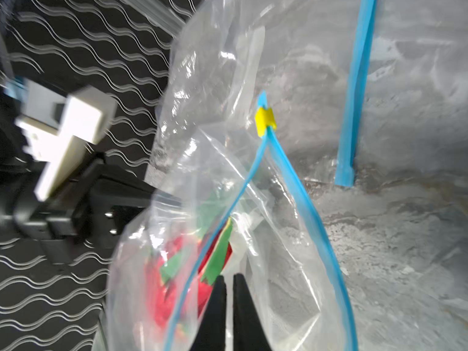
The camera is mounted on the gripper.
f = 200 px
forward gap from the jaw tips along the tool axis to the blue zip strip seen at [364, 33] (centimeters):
16.6
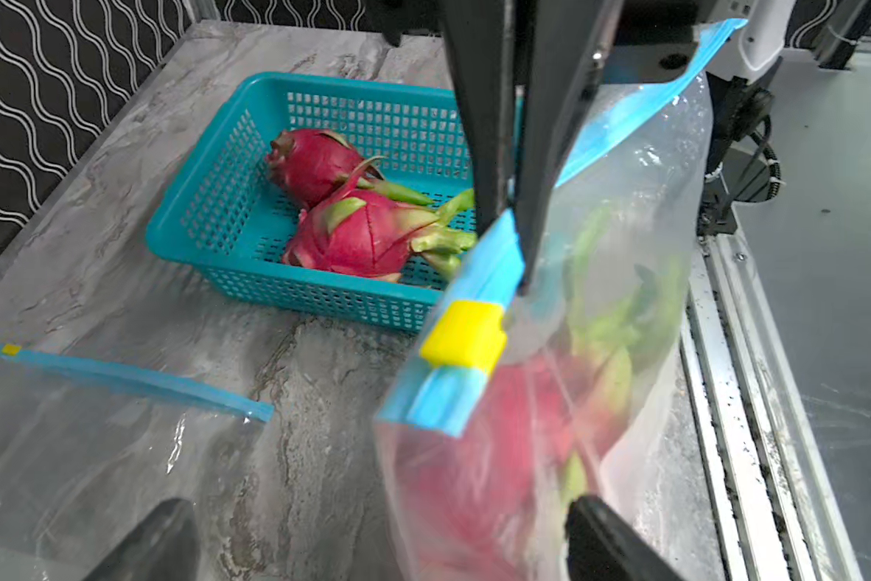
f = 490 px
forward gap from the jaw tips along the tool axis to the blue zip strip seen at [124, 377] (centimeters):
29.3
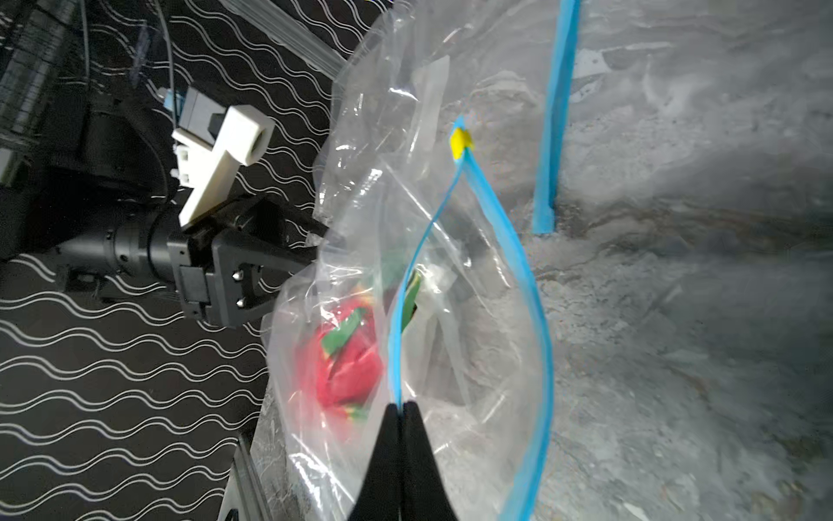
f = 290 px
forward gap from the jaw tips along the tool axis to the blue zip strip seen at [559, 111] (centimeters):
17.2
